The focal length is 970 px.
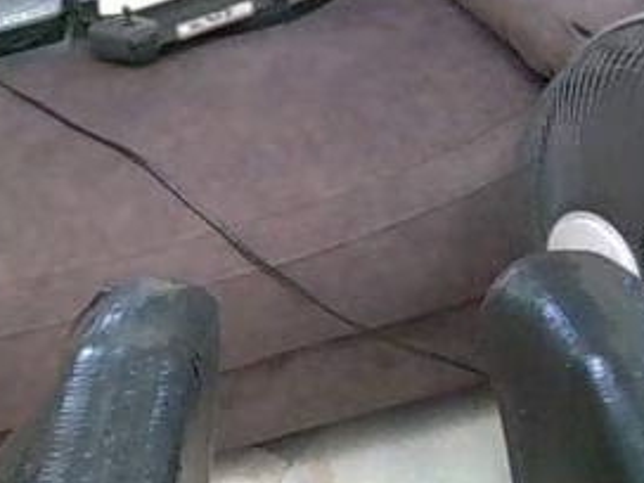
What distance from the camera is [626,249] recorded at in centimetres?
64.5

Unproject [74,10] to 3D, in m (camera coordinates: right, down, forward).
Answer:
(-0.261, -0.242, 1.000)

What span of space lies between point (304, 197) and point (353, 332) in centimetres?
15.4

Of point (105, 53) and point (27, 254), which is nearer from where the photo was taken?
point (27, 254)

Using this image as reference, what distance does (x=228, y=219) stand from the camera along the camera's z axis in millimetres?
822

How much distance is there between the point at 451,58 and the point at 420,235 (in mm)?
176

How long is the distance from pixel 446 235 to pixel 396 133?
0.10 metres

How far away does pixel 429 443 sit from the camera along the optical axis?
1082mm

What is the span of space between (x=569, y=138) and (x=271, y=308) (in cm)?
30.9

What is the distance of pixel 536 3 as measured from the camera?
0.84 meters

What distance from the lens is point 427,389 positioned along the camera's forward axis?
1.01 m

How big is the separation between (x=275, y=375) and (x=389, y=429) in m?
0.22

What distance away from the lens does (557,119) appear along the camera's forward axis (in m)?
0.71

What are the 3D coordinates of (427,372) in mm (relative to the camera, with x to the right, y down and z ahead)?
(108, 137, 994)

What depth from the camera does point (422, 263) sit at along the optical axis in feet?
2.86

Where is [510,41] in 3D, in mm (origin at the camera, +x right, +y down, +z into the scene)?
(171, -183, 886)

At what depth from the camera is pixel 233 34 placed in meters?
0.95

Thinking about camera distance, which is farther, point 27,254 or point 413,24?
point 413,24

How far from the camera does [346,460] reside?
1.08 meters

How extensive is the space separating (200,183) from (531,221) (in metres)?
0.28
